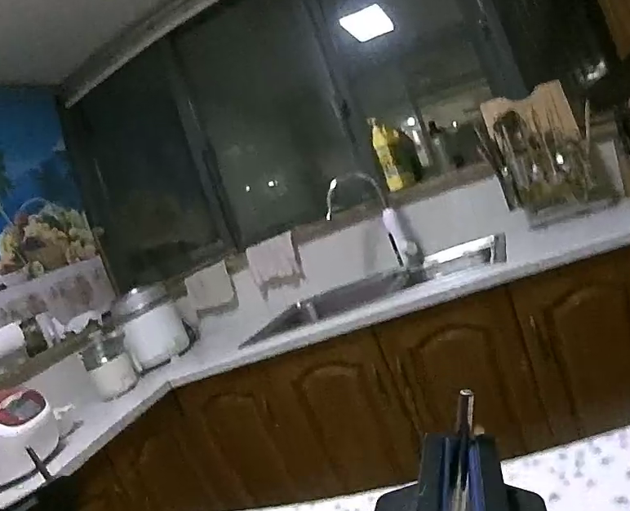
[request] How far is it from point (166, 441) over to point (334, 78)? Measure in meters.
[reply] 1.42 m.
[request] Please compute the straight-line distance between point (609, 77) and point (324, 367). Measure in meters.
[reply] 1.39 m.
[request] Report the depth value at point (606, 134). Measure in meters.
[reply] 1.32 m.
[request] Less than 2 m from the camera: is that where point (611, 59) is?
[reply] Yes.
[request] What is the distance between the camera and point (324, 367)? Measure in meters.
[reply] 1.31 m.
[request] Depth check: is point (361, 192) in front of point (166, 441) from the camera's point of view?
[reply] No.
